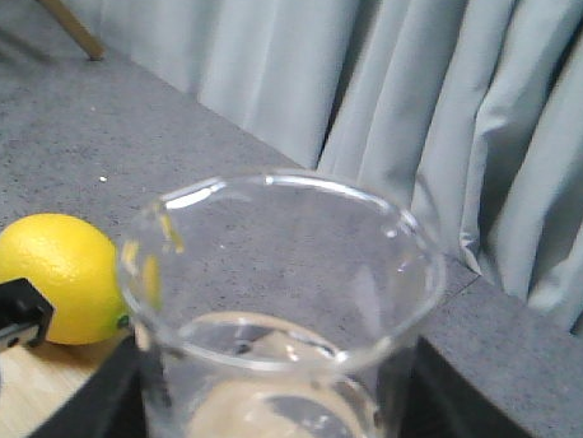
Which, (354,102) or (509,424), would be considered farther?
(354,102)

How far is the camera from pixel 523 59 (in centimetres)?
48.5

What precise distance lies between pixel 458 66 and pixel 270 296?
45.7cm

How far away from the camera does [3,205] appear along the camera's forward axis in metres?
0.469

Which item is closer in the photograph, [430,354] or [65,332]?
[430,354]

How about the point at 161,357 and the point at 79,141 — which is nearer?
the point at 161,357

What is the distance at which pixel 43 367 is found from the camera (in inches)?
12.84

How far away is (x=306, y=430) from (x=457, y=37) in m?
0.518

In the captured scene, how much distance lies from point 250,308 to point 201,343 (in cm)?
1.1

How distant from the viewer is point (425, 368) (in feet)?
0.323

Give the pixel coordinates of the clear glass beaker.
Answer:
(279, 354)

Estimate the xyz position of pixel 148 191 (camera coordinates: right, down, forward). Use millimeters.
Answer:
(-126, -24, 544)

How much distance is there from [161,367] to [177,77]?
2.350ft

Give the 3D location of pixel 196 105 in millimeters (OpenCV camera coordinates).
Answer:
(-114, -136, 742)

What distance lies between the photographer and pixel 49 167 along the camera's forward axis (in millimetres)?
534

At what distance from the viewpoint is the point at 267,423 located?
3.58 inches

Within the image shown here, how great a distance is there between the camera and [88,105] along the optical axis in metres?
0.659

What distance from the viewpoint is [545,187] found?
0.505 m
